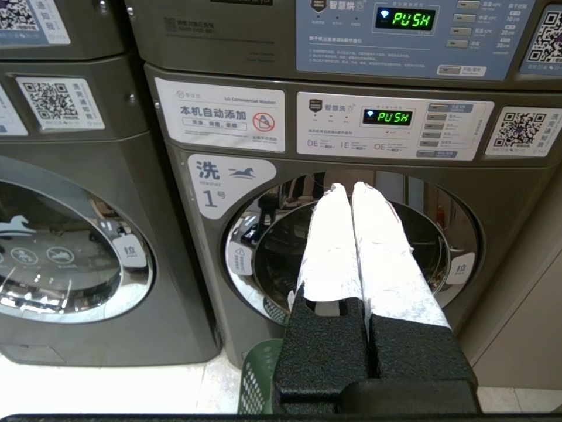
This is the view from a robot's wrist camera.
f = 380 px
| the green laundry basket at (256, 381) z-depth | 95.7 centimetres. |
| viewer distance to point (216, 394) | 117.7 centimetres. |
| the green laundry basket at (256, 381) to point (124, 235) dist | 47.6 centimetres. |
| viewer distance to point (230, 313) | 97.3 centimetres. |
